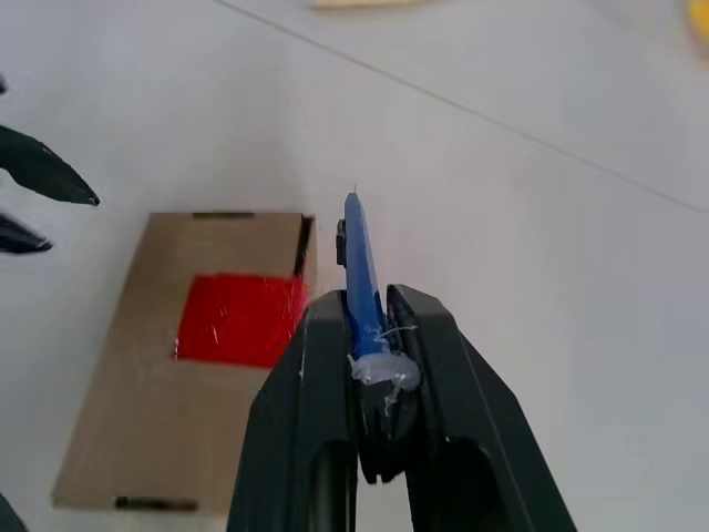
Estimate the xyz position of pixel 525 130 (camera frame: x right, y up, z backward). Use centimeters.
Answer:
(13.2, 10.0, -32.6)

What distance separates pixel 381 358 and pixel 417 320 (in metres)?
0.010

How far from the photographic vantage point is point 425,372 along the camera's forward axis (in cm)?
6.5

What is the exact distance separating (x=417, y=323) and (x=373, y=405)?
1.7cm

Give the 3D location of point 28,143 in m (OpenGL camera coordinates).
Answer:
(-0.150, 0.056, -0.203)

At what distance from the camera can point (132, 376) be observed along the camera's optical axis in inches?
7.65

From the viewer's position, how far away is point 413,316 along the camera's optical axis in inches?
2.98

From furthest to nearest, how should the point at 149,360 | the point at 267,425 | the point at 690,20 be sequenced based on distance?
the point at 690,20
the point at 149,360
the point at 267,425

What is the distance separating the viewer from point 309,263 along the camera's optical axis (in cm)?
23.0

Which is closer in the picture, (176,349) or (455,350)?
(455,350)

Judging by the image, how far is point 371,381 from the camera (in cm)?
6.4

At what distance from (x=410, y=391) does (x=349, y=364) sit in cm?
1.0

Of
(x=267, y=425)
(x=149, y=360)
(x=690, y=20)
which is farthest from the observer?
(x=690, y=20)

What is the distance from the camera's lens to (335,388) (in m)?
0.061

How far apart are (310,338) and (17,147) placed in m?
0.206

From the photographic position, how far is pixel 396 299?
0.084 metres

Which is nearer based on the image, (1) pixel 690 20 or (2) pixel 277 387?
(2) pixel 277 387

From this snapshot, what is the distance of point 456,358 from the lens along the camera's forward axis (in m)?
0.067

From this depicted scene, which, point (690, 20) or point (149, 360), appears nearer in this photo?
point (149, 360)

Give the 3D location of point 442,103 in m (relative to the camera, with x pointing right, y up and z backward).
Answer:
(0.075, 0.128, -0.350)

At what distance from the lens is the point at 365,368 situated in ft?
0.217

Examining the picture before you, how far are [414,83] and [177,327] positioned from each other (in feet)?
0.905
